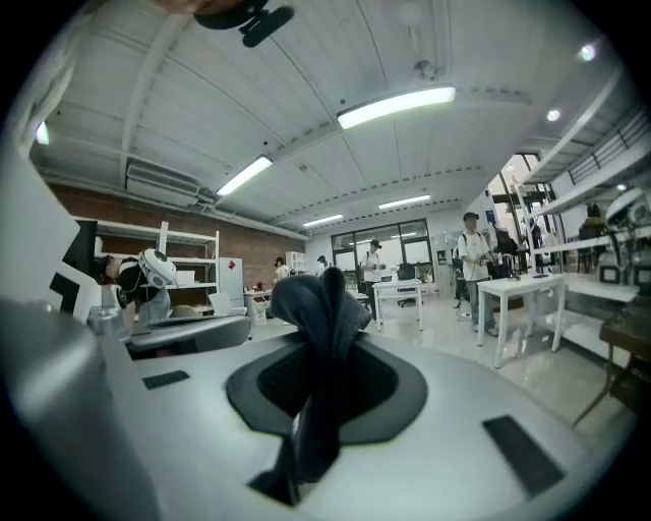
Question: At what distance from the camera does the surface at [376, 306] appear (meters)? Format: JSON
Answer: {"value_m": 2.41}

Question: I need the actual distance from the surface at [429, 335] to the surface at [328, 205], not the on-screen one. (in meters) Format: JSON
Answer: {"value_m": 3.49}

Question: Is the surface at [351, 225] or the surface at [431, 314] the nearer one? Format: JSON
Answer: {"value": "surface at [431, 314]"}

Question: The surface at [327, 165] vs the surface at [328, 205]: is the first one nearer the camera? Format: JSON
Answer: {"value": true}

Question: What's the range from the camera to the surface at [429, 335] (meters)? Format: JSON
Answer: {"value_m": 1.90}

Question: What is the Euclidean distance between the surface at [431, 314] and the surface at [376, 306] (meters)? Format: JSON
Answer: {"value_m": 1.38}

